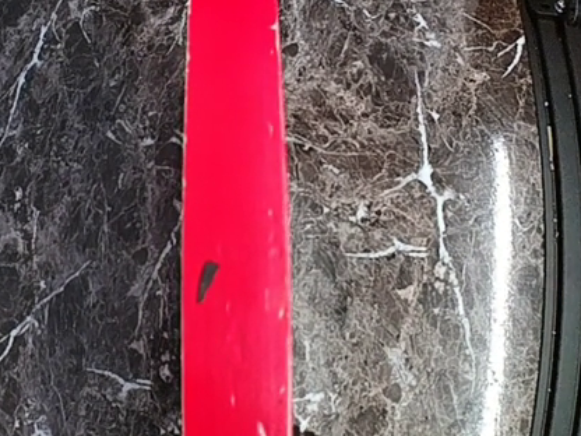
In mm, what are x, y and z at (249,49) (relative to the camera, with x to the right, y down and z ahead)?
(-8, -35, 96)

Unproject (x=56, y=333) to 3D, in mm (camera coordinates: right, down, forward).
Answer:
(-230, 118, 429)

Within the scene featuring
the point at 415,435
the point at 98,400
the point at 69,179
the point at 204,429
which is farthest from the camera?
the point at 69,179

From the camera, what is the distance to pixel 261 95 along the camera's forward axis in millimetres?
94

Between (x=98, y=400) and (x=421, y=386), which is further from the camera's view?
(x=98, y=400)

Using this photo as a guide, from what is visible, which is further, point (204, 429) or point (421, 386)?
point (421, 386)

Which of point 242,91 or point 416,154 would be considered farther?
point 416,154

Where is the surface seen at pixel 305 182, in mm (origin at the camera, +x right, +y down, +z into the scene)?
(13, -32, 426)

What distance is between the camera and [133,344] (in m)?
0.417

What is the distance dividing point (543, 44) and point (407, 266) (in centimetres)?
26.6

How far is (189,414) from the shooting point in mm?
80

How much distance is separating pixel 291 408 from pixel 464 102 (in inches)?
15.75

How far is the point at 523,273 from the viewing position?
0.384m

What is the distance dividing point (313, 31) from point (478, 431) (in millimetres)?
402

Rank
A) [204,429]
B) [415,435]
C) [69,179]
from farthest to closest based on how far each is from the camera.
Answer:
[69,179] > [415,435] > [204,429]

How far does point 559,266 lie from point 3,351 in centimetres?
55.2

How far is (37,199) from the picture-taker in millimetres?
462

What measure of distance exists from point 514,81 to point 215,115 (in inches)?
16.31

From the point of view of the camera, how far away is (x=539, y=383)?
1.187 feet

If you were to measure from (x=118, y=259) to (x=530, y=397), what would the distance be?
39.7cm

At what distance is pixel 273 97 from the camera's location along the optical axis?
0.310 ft

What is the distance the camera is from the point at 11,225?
0.460 metres

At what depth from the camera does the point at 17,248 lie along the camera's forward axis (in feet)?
1.486
